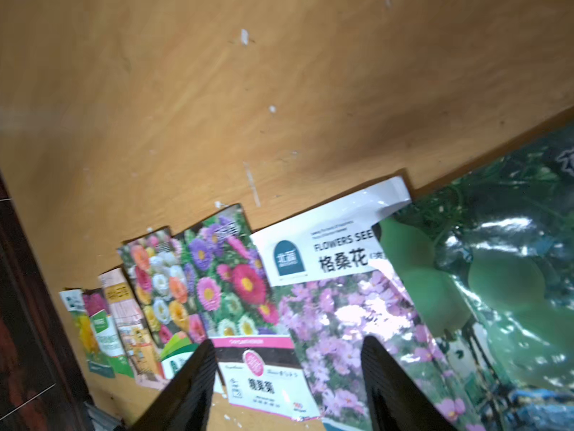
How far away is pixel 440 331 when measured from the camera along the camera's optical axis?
13.0 cm

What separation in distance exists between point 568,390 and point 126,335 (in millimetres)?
456

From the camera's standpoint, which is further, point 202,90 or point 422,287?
point 202,90

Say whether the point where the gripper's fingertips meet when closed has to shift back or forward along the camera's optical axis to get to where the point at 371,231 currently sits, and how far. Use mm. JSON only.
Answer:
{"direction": "forward", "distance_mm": 40}

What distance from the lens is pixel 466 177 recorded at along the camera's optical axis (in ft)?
0.36

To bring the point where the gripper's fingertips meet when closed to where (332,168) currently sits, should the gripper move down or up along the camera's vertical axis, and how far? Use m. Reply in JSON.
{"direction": "up", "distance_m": 0.076}

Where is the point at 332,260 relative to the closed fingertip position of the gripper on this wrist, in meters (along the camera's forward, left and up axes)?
(0.058, -0.030, 0.023)

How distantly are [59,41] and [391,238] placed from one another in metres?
0.41

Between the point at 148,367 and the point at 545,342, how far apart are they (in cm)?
43.2

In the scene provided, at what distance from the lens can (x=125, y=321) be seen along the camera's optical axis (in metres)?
0.35

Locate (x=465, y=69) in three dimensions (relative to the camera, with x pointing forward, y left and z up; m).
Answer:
(0.103, -0.075, 0.057)

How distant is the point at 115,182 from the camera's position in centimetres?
28.1

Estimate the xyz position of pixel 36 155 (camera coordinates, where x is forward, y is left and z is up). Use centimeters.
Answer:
(40.3, 42.9, 9.6)

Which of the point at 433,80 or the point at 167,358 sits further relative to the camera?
the point at 167,358

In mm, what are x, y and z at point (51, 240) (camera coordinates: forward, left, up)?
(468, 466, -47)

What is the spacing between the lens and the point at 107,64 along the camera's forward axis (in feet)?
0.77

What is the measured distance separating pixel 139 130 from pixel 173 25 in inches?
3.80

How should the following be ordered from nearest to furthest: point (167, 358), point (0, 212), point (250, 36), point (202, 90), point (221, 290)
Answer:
1. point (250, 36)
2. point (202, 90)
3. point (221, 290)
4. point (167, 358)
5. point (0, 212)

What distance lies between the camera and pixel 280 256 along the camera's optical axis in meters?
0.17

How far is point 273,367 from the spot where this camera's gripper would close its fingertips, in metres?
0.13

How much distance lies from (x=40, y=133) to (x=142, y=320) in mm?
321

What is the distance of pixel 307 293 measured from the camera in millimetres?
168

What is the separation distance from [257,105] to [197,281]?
0.16 m

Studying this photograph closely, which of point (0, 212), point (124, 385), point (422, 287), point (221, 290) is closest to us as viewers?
point (422, 287)

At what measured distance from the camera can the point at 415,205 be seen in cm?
12.2

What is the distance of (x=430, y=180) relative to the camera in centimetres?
11.8

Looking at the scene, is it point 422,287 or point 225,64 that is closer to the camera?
point 422,287
